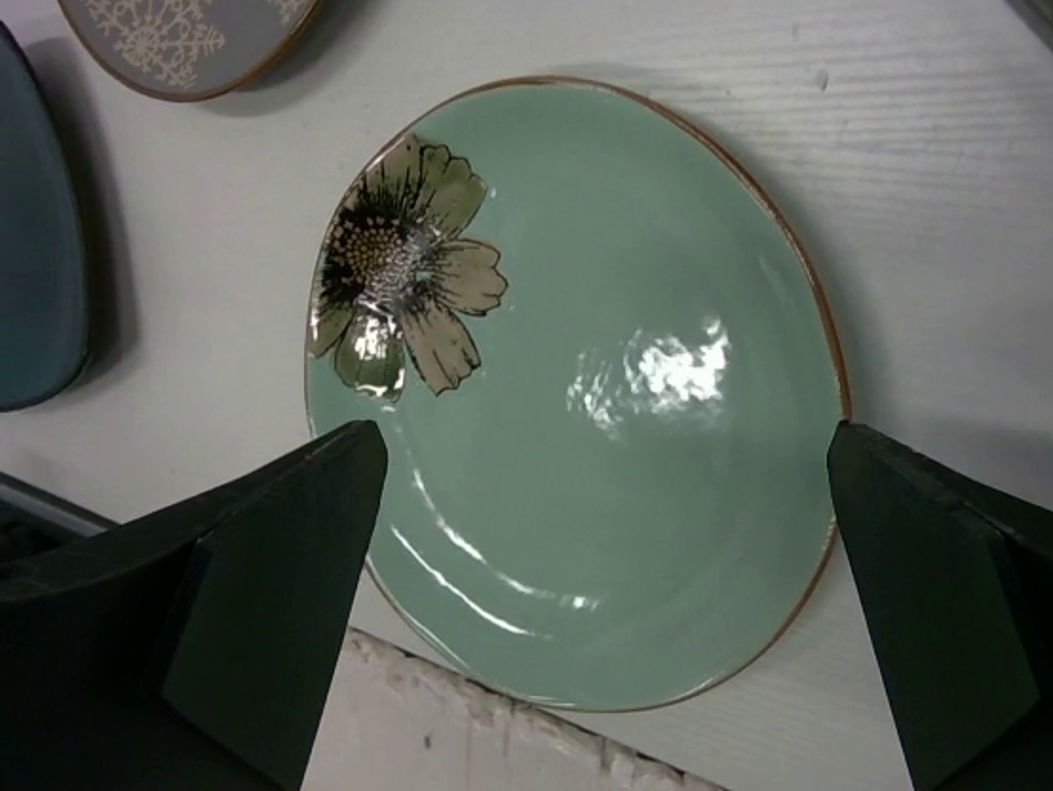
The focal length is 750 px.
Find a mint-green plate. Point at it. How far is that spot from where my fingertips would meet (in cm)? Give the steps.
Where the fingertips would meet: at (601, 440), depth ≈ 14.9 cm
Mint-green plate: at (573, 310), depth ≈ 24.1 cm
Forward = object depth − fingertip depth = 24.1 − 14.9 = 9.2 cm
Right of the fingertips ≈ -0.9 cm
Down from the fingertips ≈ -2.9 cm
Straight-line distance = √(forward² + right² + down²) = √(9.2² + (-0.9)² + (-2.9)²) = 9.7 cm
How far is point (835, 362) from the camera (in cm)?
19.6
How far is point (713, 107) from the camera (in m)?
0.212
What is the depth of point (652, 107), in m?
0.207
